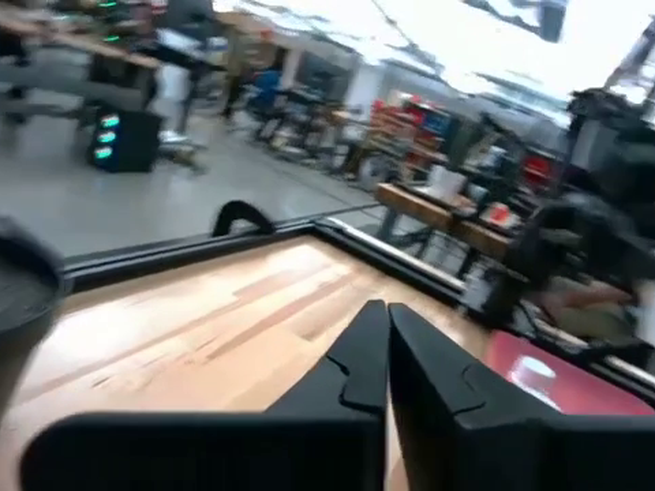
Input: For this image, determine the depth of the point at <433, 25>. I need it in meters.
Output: 4.70m.
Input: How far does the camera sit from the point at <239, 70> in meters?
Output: 5.24m.
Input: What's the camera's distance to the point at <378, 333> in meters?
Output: 0.09m.
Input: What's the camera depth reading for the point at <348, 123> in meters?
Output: 5.27m.
